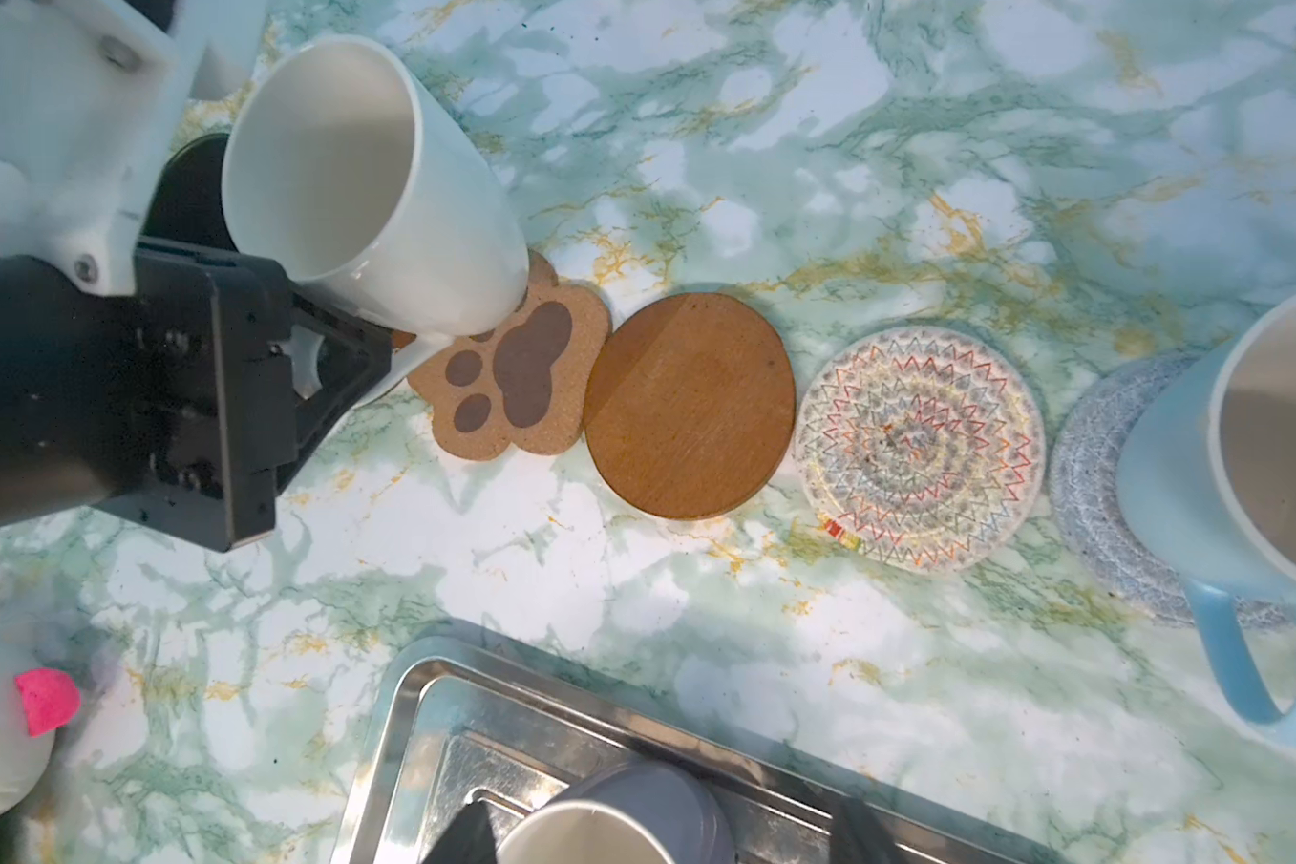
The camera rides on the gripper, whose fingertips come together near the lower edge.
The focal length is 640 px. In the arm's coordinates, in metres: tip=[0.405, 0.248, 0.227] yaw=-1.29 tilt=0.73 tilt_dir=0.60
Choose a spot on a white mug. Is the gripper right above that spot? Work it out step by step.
White mug: pixel (420, 279)
Spot straight below the gripper: (769, 694)
Gap right in the image ≈ -0.106 m
Gap up in the image ≈ 0.141 m
Image right, in the arm's axes = (cos(yaw), sin(yaw)) = (cos(-1.29), sin(-1.29)) = (0.277, -0.961)
Image up, in the arm's axes = (-sin(yaw), cos(yaw)) = (0.961, 0.277)
Move = gap right × image right + gap up × image up = -0.106 × (0.277, -0.961) + 0.141 × (0.961, 0.277) = (0.106, 0.141) m
Goal = tip + move = (0.405, 0.248) + (0.106, 0.141) = (0.511, 0.389) m
Length of the move = √(0.106² + 0.141²) = 0.176 m
Lined up (within 0.02 m)? 0.176 ≥ 0.02, so no
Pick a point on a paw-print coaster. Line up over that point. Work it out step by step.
Paw-print coaster: pixel (503, 386)
Spot straight below the gripper: (769, 694)
Gap right in the image ≈ -0.141 m
Gap up in the image ≈ 0.151 m
Image right, in the arm's axes = (cos(yaw), sin(yaw)) = (cos(-1.29), sin(-1.29)) = (0.277, -0.961)
Image up, in the arm's axes = (-sin(yaw), cos(yaw)) = (0.961, 0.277)
Move = gap right × image right + gap up × image up = -0.141 × (0.277, -0.961) + 0.151 × (0.961, 0.277) = (0.106, 0.177) m
Goal = tip + move = (0.405, 0.248) + (0.106, 0.177) = (0.511, 0.425) m
Length of the move = √(0.106² + 0.177²) = 0.206 m
Lined up before moving (within 0.02 m)? 0.206 ≥ 0.02, so no
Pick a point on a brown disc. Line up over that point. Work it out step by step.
Brown disc: pixel (688, 402)
Spot straight below the gripper: (769, 694)
Gap right in the image ≈ -0.034 m
Gap up in the image ≈ 0.132 m
Image right, in the arm's axes = (cos(yaw), sin(yaw)) = (cos(-1.29), sin(-1.29)) = (0.277, -0.961)
Image up, in the arm's axes = (-sin(yaw), cos(yaw)) = (0.961, 0.277)
Move = gap right × image right + gap up × image up = -0.034 × (0.277, -0.961) + 0.132 × (0.961, 0.277) = (0.117, 0.069) m
Goal = tip + move = (0.405, 0.248) + (0.117, 0.069) = (0.522, 0.317) m
Length of the move = √(0.117² + 0.069²) = 0.136 m
Lined up before moving (within 0.02 m)? 0.136 ≥ 0.02, so no
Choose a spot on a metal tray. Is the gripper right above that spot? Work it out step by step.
Metal tray: pixel (490, 732)
Spot straight below the gripper: (769, 694)
Gap right in the image ≈ -0.143 m
Gap up in the image ≈ -0.022 m
Image right, in the arm's axes = (cos(yaw), sin(yaw)) = (cos(-1.29), sin(-1.29)) = (0.277, -0.961)
Image up, in the arm's axes = (-sin(yaw), cos(yaw)) = (0.961, 0.277)
Move = gap right × image right + gap up × image up = -0.143 × (0.277, -0.961) + (-0.022) × (0.961, 0.277) = (-0.061, 0.131) m
Goal = tip + move = (0.405, 0.248) + (-0.061, 0.131) = (0.344, 0.379) m
Length of the move = √((-0.061)² + 0.131²) = 0.145 m
Lined up (within 0.02 m)? 0.145 ≥ 0.02, so no
